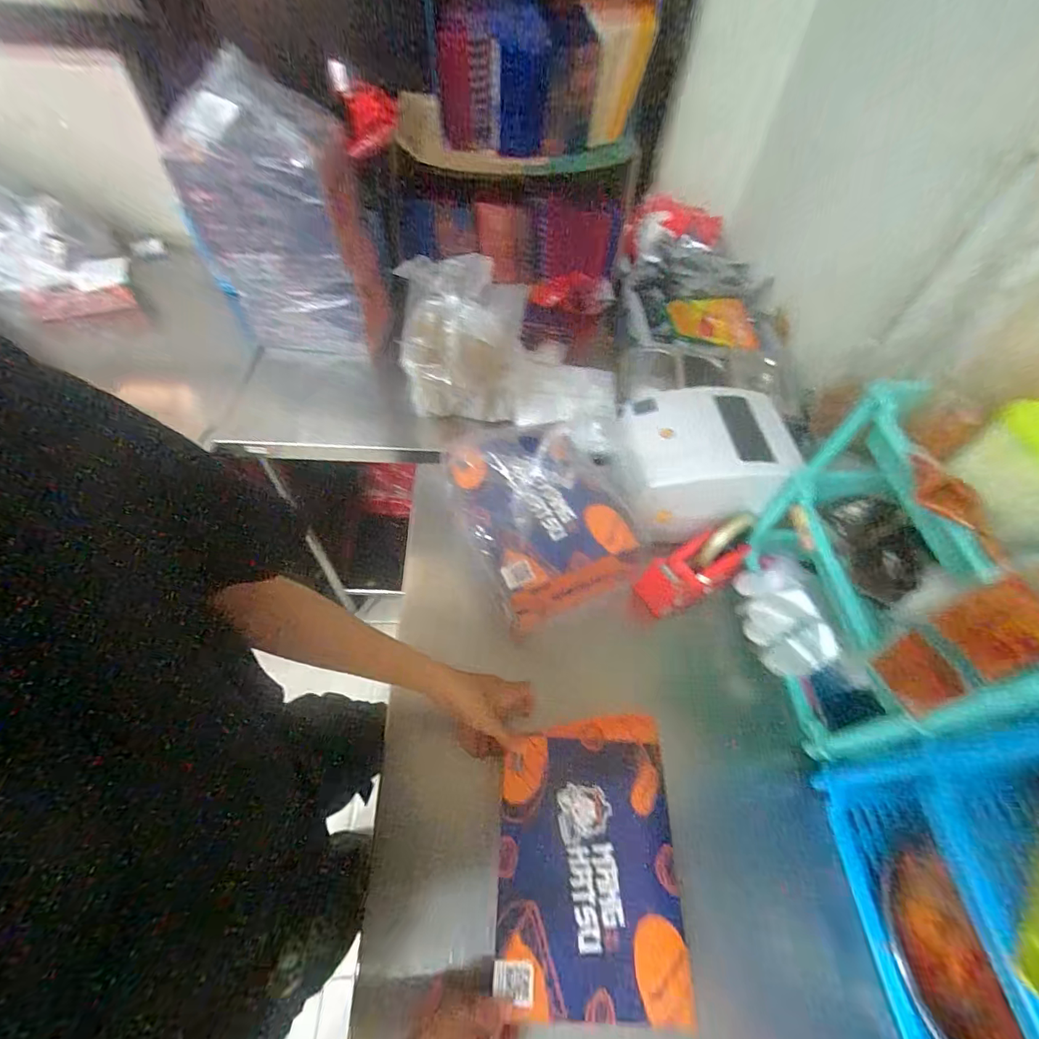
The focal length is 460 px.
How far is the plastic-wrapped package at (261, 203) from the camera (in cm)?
74.5
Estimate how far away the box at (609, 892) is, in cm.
44.8
